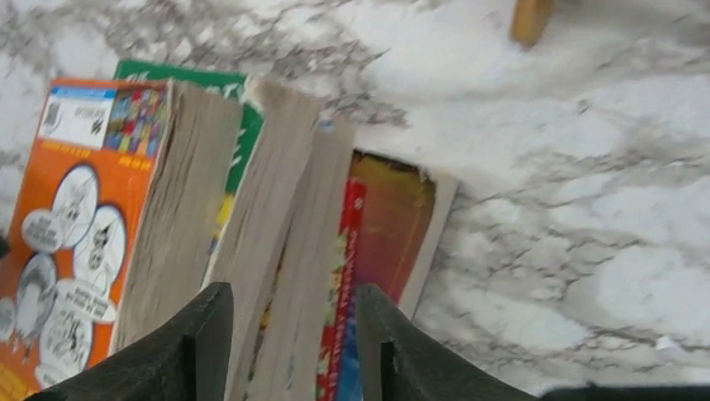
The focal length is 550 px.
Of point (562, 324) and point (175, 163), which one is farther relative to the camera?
point (562, 324)

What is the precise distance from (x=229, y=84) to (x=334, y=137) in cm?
8.4

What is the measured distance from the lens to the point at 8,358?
0.249 meters

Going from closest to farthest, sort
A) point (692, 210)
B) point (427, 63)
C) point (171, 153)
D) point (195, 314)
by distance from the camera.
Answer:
point (195, 314), point (171, 153), point (692, 210), point (427, 63)

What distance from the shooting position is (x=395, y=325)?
108 millimetres

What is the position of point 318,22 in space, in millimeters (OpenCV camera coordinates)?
(-28, -131, 409)

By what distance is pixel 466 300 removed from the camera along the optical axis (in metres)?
0.327

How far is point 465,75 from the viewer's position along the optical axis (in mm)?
354

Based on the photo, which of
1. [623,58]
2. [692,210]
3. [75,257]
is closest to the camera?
[75,257]

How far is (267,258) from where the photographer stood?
9.60 inches

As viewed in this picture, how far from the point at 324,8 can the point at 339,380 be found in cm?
26.3

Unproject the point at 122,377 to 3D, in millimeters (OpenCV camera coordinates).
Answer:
(-35, 27, 79)

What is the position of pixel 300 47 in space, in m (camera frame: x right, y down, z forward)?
(-0.041, -0.114, 0.411)

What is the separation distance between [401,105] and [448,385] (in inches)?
11.95

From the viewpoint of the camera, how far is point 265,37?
42.7 cm

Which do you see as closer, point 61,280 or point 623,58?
point 61,280

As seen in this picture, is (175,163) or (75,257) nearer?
(175,163)

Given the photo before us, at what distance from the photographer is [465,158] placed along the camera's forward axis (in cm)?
34.3

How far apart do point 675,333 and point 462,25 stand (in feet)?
0.706

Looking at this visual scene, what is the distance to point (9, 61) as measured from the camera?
570 mm

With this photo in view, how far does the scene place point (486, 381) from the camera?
0.267 feet

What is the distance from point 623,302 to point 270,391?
0.190 m

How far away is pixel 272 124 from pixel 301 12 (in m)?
0.221
